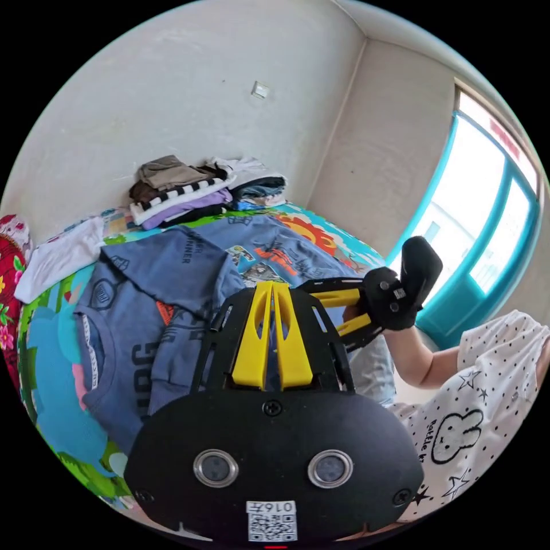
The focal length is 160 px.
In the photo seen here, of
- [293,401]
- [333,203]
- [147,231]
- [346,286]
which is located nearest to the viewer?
[293,401]

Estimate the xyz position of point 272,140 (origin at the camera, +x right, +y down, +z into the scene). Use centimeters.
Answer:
(-3.2, -95.7, 85.4)

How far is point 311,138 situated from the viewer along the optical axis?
1.065m

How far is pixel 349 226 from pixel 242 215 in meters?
1.296

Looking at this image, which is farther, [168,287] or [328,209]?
[328,209]

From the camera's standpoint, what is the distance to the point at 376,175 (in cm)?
116.5

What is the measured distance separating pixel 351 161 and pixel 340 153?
14.7 cm

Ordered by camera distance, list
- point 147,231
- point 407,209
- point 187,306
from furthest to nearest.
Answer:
point 407,209 → point 147,231 → point 187,306

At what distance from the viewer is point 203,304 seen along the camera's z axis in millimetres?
273

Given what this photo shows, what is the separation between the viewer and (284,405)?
46 mm

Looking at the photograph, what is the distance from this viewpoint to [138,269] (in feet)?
0.930

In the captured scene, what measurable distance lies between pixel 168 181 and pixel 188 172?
0.123 meters

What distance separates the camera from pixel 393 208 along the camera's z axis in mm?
1206

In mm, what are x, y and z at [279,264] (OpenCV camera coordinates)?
(7, -43, 430)

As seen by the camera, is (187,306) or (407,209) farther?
(407,209)

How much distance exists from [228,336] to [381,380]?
53.8cm

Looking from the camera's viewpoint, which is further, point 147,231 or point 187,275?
point 147,231

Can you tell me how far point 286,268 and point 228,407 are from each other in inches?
15.32

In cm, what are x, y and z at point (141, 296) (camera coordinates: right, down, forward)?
(-27.9, 3.2, 25.9)

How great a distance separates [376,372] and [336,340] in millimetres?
493

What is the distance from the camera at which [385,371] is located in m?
0.390

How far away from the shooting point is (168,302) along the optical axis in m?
0.265

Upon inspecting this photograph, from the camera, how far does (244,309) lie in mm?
94
